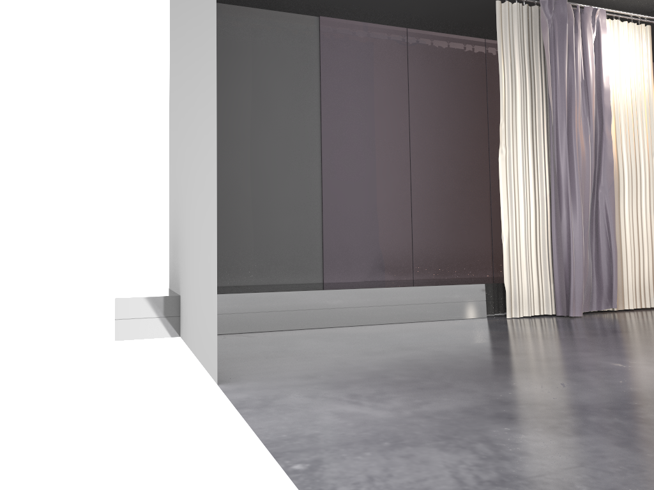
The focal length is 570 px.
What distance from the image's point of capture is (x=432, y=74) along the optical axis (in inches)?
242

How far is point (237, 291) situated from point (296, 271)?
1076mm

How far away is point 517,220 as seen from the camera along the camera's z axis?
16.4ft

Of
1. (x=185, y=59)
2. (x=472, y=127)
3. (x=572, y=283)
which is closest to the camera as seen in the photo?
(x=185, y=59)

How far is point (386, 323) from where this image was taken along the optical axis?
4670mm

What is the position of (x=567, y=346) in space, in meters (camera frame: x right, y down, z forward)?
(1.47, 0.79, 3.46)

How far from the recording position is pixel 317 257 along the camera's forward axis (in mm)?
5590

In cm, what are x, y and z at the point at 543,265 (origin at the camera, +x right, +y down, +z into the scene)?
(194, 43, 509)

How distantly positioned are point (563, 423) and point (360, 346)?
5.73 ft

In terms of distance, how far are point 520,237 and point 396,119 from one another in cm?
182

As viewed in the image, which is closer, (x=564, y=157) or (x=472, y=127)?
(x=564, y=157)

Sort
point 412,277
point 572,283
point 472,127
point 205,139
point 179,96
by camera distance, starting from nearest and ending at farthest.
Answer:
point 205,139, point 179,96, point 572,283, point 412,277, point 472,127

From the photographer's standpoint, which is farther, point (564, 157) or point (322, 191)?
point (322, 191)

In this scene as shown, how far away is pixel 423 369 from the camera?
2.83m

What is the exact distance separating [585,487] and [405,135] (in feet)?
15.9

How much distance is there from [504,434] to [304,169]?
4.05m

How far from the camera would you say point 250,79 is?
547 cm

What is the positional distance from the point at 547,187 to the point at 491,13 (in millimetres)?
1922

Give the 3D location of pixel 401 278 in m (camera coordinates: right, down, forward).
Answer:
(0.77, 0.64, 5.87)

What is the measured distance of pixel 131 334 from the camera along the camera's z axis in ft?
13.1

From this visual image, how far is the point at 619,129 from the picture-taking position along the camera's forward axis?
5494 mm

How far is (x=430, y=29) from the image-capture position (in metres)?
6.12

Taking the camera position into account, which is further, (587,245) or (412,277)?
(412,277)
